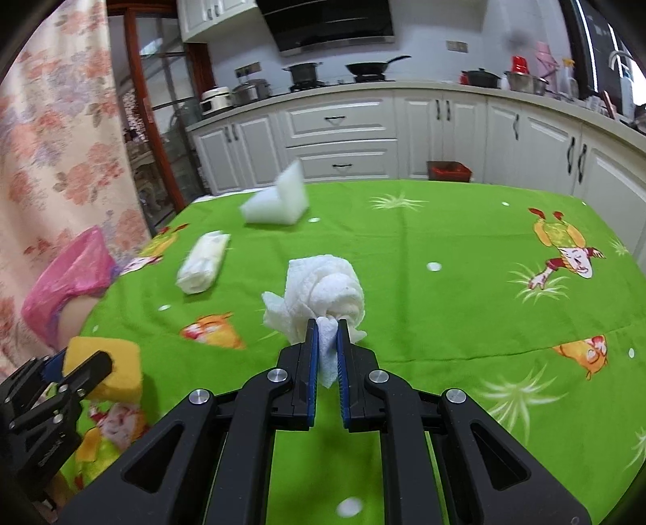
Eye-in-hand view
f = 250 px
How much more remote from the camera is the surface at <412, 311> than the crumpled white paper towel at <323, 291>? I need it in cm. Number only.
6.1
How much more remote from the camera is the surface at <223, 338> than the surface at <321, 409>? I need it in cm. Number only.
5.5
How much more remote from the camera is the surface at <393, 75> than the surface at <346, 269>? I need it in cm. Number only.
128.6
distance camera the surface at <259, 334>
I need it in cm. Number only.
18.7
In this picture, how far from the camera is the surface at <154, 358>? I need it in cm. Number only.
17.8
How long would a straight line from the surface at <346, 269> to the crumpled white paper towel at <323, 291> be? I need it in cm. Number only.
2.2
